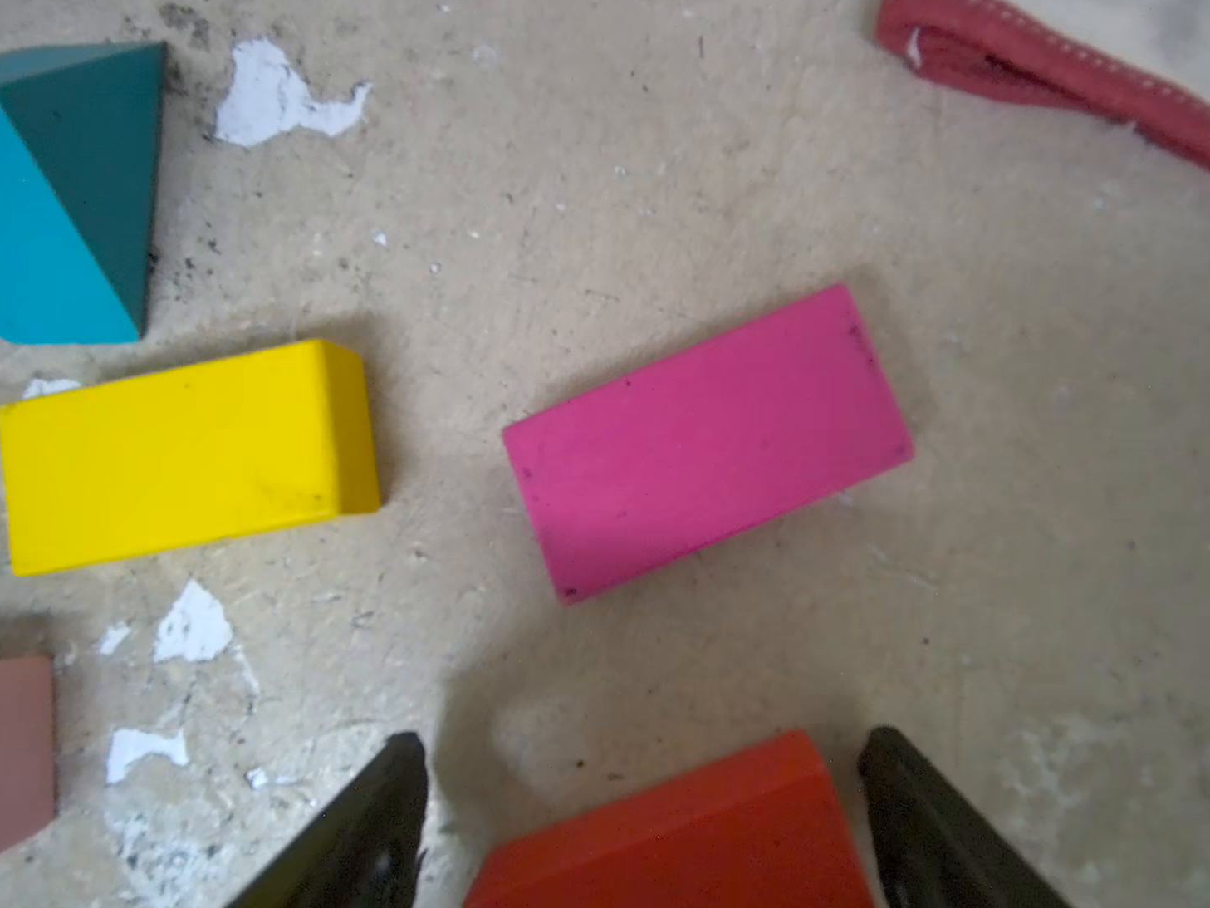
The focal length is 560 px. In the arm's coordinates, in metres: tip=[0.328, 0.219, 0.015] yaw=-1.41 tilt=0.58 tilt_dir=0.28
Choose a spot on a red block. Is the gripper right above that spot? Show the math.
Red block: at (721, 859)
Where the gripper would land: (635, 751)
Gap right in the picture: about 0.014 m
Gap up in the picture: about -0.008 m
Picture right, in the arm's axes = (cos(yaw), sin(yaw)) = (cos(-1.41), sin(-1.41)) = (0.160, -0.987)
Picture up, in the arm's axes = (-sin(yaw), cos(yaw)) = (0.987, 0.160)
Move = gap right * picture right + gap up * picture up = 0.014 * (0.160, -0.987) + (-0.008) * (0.987, 0.160) = (-0.006, -0.015) m
New position = tip + move = (0.328, 0.219) + (-0.006, -0.015) = (0.322, 0.204) m
Distance to move = sqrt((-0.006)^2 + (-0.015)^2) = 0.016 m
Lined up (within 0.02 m)? 0.016 < 0.02, so yes
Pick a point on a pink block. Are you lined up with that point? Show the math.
Pink block: at (749, 426)
Where the gripper would land: (635, 751)
Gap right in the picture: about 0.019 m
Gap up in the picture: about 0.053 m
Picture right, in the arm's axes = (cos(yaw), sin(yaw)) = (cos(-1.41), sin(-1.41)) = (0.160, -0.987)
Picture up, in the arm's axes = (-sin(yaw), cos(yaw)) = (0.987, 0.160)
Move = gap right * picture right + gap up * picture up = 0.019 * (0.160, -0.987) + 0.053 * (0.987, 0.160) = (0.055, -0.010) m
New position = tip + move = (0.328, 0.219) + (0.055, -0.010) = (0.383, 0.209) m
Distance to move = sqrt(0.055^2 + (-0.010)^2) = 0.056 m
Lined up (within 0.02 m)? 0.056 >= 0.02, so no
